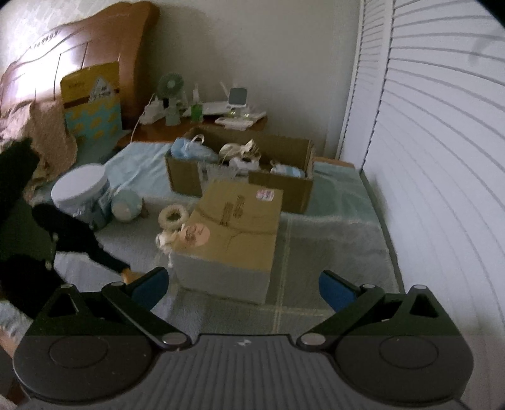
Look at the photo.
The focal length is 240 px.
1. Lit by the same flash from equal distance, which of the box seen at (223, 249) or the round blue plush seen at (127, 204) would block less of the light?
the round blue plush
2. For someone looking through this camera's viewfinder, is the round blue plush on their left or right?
left
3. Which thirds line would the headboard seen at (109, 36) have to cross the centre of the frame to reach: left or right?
right
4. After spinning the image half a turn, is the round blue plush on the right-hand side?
yes
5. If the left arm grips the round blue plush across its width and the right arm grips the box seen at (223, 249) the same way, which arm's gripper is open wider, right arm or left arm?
right arm
